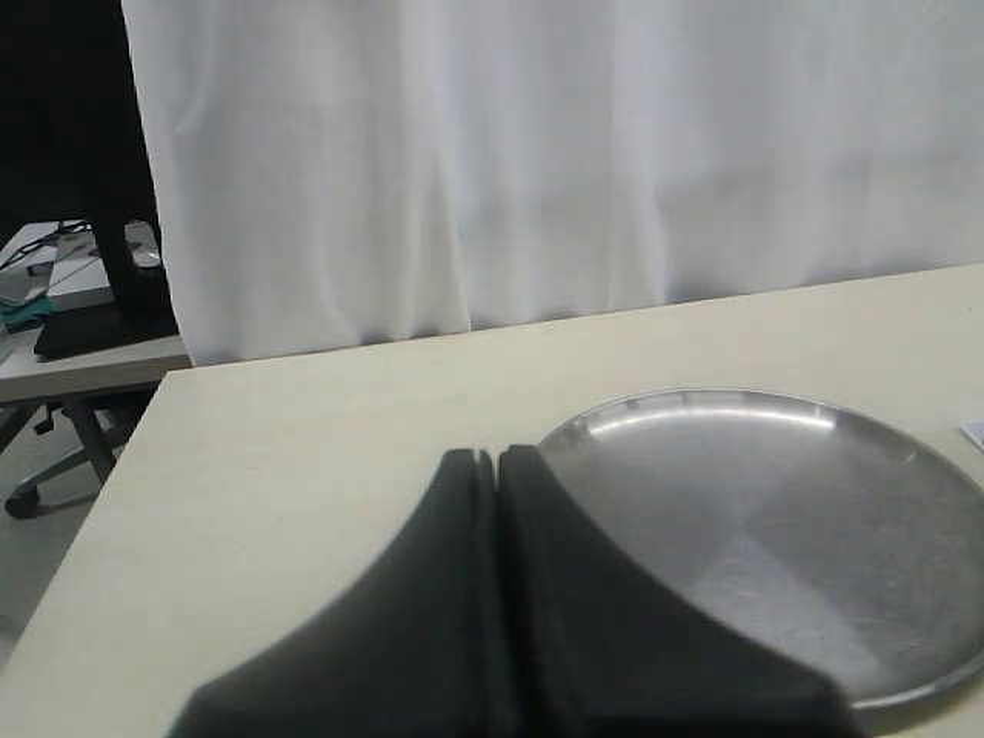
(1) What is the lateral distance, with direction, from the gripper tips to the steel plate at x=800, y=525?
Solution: 170 mm to the right.
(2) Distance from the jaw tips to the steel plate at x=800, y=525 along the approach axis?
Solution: 256 mm.
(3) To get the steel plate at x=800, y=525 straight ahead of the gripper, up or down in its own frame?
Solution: Down.
